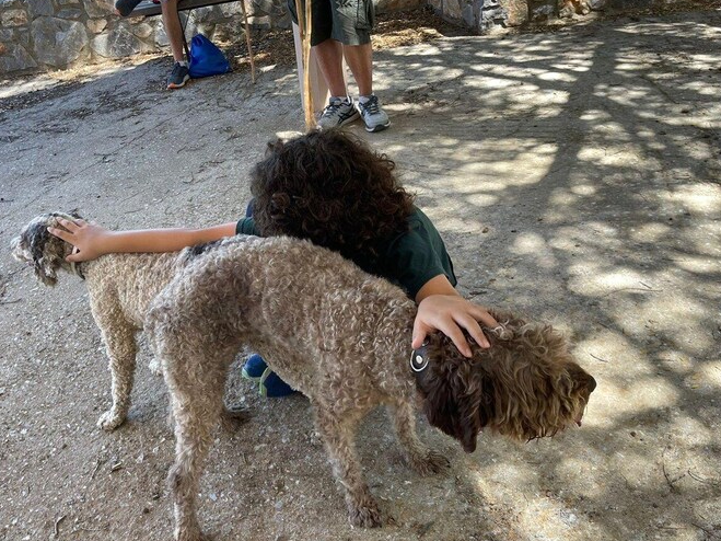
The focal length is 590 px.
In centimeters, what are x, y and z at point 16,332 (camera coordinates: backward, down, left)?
(-311, 33, 184)

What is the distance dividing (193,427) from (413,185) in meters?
2.33

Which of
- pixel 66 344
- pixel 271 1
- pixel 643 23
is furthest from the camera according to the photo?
pixel 271 1

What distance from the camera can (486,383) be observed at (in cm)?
137

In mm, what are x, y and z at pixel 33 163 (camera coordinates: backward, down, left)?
(-5235, -963, 2953)

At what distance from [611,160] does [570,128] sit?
0.56 m

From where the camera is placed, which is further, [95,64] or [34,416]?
[95,64]

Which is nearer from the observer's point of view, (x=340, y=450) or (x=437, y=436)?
(x=340, y=450)

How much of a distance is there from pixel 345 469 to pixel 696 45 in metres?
5.14

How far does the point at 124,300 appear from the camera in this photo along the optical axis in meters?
2.20

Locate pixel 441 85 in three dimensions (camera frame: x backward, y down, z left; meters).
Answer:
(-5.24, -1.64, -0.72)

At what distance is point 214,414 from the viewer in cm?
195

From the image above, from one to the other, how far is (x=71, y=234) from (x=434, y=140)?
279 centimetres

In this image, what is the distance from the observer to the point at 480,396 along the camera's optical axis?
4.47 feet

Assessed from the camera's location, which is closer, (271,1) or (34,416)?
(34,416)

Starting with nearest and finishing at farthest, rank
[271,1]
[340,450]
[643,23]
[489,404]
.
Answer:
1. [489,404]
2. [340,450]
3. [643,23]
4. [271,1]

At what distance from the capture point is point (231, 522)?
6.70 ft

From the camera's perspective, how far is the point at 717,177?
336 cm

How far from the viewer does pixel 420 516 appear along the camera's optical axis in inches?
77.1

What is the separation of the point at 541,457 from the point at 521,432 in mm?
732

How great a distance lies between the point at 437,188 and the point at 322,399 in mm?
2225

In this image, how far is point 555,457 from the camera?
205 centimetres

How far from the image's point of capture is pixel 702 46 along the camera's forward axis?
5.13 metres
